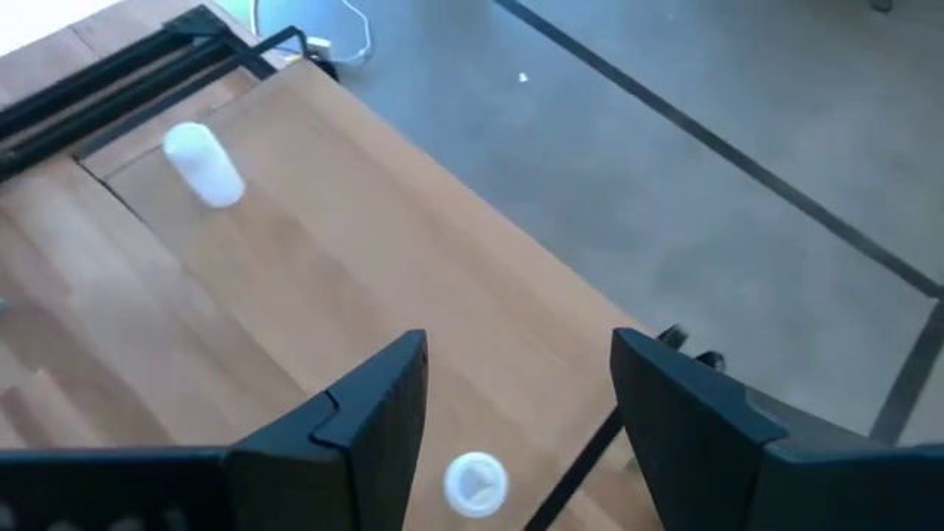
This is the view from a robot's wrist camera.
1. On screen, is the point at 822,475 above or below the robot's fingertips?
below
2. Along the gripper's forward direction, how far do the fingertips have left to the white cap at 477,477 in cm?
9.5
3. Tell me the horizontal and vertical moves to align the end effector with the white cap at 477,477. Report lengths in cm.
left 1.4; down 13.1
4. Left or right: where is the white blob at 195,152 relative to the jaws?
left
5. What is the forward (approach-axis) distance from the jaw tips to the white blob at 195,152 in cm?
22.8
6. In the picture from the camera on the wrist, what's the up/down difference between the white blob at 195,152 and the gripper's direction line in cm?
up 1.5
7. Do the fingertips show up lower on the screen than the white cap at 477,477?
no
